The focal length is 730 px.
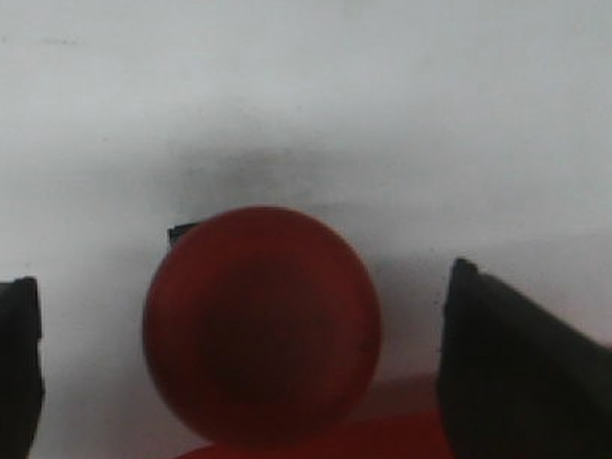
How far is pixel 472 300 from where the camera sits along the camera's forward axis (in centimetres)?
11.2

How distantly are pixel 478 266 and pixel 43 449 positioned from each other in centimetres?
12.2

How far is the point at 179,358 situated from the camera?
0.387ft

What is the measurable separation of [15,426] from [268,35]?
12.7 cm

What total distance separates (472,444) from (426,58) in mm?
122

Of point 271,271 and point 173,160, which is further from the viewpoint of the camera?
point 173,160

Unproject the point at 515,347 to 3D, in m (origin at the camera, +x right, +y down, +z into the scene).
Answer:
(0.027, 0.015, 0.099)

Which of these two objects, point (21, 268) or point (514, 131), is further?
point (514, 131)

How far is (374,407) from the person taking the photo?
198 mm

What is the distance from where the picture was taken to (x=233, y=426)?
0.390 feet

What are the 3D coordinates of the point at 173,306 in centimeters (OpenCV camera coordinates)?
(-2.1, 1.2, 11.9)

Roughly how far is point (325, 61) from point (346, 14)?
15 millimetres

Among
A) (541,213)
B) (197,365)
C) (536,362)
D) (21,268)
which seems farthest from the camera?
(541,213)

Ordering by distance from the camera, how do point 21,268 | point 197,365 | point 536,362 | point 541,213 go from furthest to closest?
point 541,213, point 21,268, point 197,365, point 536,362

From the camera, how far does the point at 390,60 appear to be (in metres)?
0.204

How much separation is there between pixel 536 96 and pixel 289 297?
12.3 centimetres

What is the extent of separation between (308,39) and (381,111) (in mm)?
28

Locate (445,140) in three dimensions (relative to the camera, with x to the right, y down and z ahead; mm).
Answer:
(39, -25, 206)

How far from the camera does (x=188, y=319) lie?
0.118m

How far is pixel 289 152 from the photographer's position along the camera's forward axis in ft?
0.649

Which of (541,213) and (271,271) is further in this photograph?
(541,213)

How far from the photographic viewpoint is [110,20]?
0.190 metres

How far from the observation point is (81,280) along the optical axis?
0.187 metres
